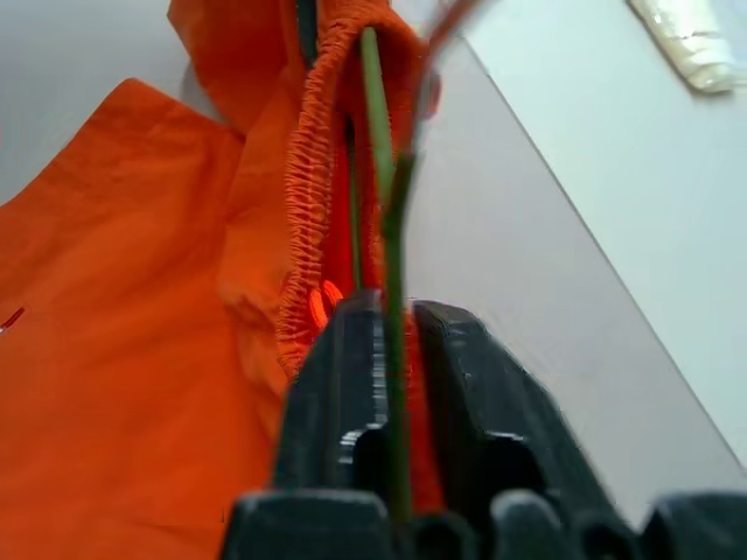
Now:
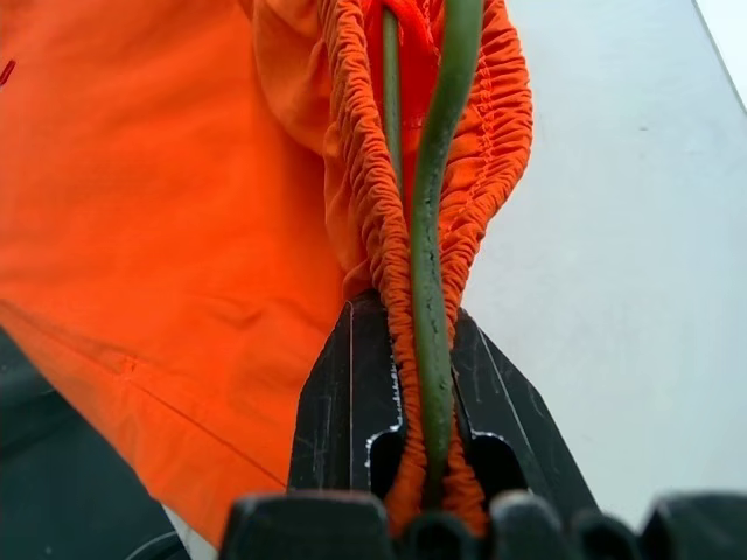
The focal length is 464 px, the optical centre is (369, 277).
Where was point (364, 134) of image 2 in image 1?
moved
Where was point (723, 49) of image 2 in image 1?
[651, 318]
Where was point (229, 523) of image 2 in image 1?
on the gripper
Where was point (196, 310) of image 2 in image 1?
out of view
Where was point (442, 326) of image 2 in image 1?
moved
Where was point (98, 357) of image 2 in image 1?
out of view
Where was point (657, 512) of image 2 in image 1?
on the gripper
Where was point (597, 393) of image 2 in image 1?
out of view
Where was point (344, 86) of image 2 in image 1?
moved
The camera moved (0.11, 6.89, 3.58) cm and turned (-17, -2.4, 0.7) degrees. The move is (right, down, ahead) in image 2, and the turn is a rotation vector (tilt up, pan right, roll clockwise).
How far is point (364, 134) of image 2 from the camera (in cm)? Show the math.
Same point in image 1: it moved, so can't triangulate
Depth by eye ≈ 7.8 cm
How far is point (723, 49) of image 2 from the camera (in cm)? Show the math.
Same point in image 1: (651, 318)
Lens distortion: small
Corrected for the turn = (651, 318) rotated by (17, 2.4, -0.7) degrees = (684, 174)
Disparity in y = 174 - 49 = 125 px
Pixels from centre = 174 - 277 = -103 px
Depth = (focal length × move down - pixels from centre × move ahead) / disparity = (464 × 6.89 - (-103) × 3.58) / 125 = (3196.96 - (-368.74)) / 125 = 3565.7 / 125 = 28.5 cm
